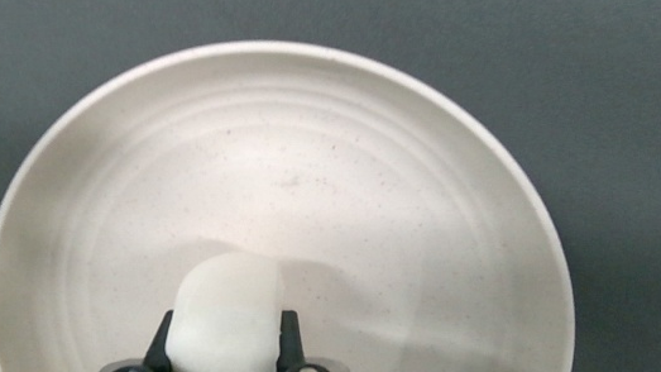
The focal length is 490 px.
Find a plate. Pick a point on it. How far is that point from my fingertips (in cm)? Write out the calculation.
Where the fingertips would meet: at (232, 360), depth: about 16.4 cm
Plate: at (311, 157), depth: about 17.2 cm
Ahead = object depth - fingertip depth = 17.2 - 16.4 = 0.8 cm
Right of the fingertips: about 2.7 cm
Down from the fingertips: about -6.8 cm
Distance = sqrt(ahead^2 + right^2 + down^2) = sqrt(0.8^2 + 2.7^2 + (-6.8)^2) = 7.4 cm
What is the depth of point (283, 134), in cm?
17.1
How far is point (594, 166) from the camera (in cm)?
16.6
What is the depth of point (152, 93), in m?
0.160
